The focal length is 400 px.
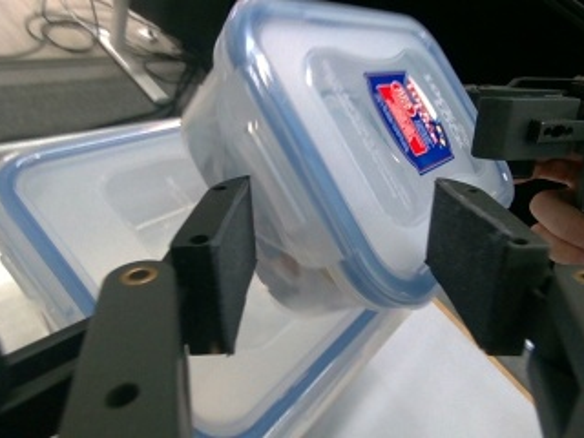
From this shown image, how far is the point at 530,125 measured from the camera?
0.463 ft

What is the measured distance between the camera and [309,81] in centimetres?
13.2

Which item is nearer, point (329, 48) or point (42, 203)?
point (42, 203)

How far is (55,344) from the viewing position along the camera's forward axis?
73mm

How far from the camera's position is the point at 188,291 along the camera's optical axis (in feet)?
0.266

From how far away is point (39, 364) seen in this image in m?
0.070

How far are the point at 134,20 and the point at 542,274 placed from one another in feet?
7.603

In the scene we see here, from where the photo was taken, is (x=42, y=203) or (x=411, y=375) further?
(x=411, y=375)

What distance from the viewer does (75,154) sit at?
150 mm

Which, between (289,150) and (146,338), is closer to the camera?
(146,338)

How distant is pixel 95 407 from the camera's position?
5.2cm

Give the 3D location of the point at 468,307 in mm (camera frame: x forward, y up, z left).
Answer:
(90, -21, -41)

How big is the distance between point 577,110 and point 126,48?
6.555 feet

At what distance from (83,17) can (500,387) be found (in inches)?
85.25

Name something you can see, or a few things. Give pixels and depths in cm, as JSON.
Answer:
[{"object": "big box", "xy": [46, 210], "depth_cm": 13.1}]

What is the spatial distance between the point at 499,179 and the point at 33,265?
20.2cm

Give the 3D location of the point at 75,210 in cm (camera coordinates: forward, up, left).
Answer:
(13.5, 0.3, 7.1)

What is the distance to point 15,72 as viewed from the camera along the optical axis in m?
1.471
